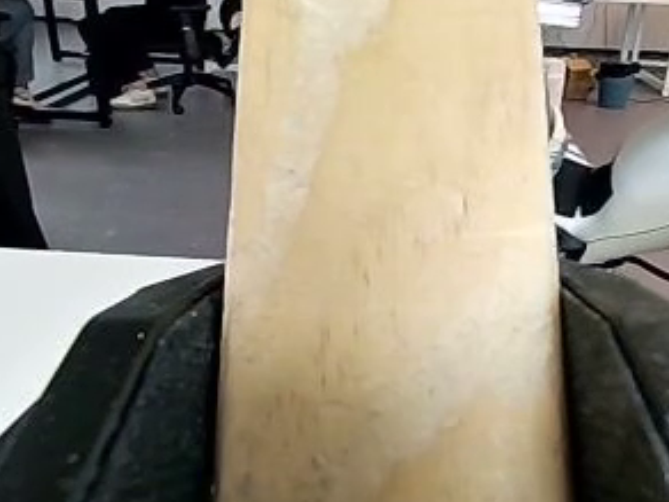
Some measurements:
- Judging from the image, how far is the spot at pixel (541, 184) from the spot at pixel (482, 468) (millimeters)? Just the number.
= 33
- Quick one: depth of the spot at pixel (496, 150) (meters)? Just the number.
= 0.081
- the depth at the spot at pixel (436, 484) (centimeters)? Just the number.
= 7.3
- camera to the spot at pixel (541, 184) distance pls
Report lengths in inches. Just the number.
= 3.2
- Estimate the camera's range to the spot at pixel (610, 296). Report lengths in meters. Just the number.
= 0.075
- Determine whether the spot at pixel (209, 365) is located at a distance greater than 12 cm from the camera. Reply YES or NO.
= NO
